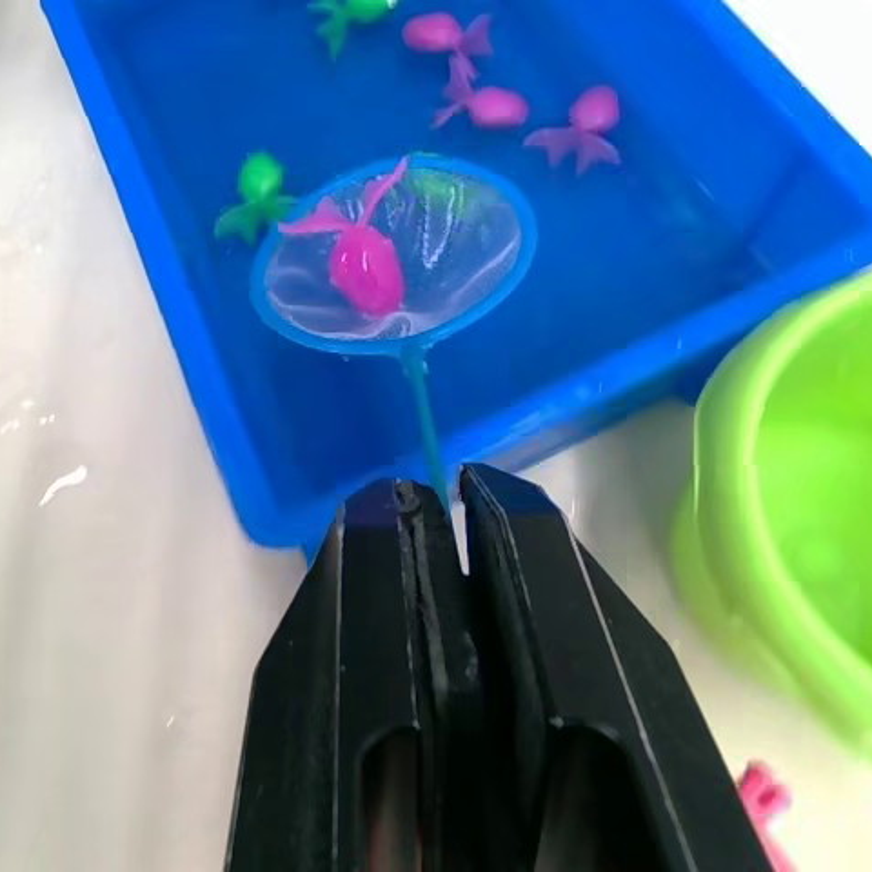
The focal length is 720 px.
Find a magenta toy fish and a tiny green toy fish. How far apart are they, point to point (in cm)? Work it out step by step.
Magenta toy fish: pixel (594, 117), depth ≈ 26.0 cm
Tiny green toy fish: pixel (258, 182), depth ≈ 26.3 cm
Offset across the image ≈ 12.6 cm
Depth offset = 26.3 - 26.0 = 0.3 cm
Straight-line distance = sqrt(offset across the image^2 + depth offset^2) = sqrt(12.6^2 + 0.3^2) = 12.6 cm
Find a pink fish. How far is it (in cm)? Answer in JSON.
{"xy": [493, 108], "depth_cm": 26.8}
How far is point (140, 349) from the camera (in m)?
0.283
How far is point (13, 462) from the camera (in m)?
0.275
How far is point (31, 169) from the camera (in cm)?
32.2
